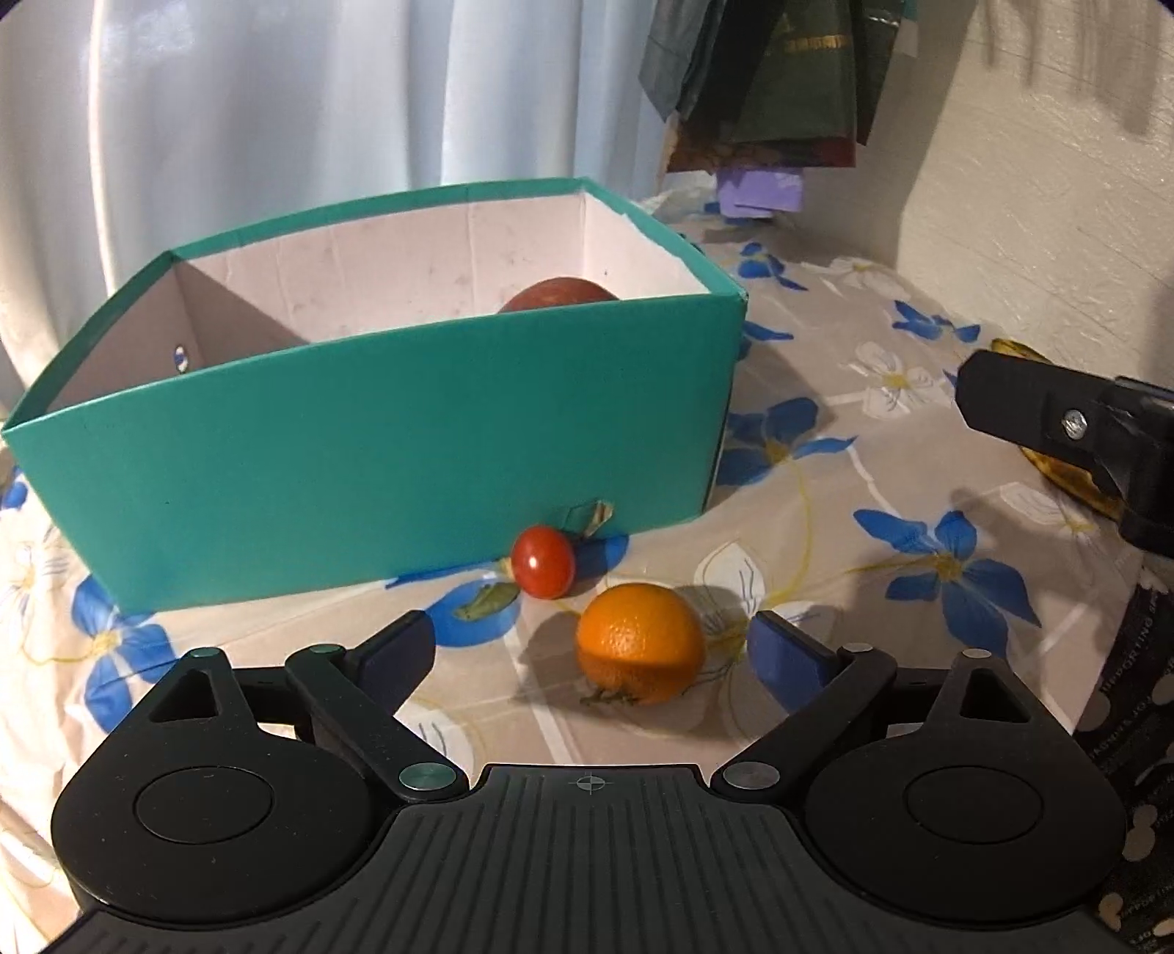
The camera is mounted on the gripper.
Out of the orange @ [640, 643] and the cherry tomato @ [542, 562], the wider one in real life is the orange.
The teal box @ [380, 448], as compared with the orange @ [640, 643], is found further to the left in the image.
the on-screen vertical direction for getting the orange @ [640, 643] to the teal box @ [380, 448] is up
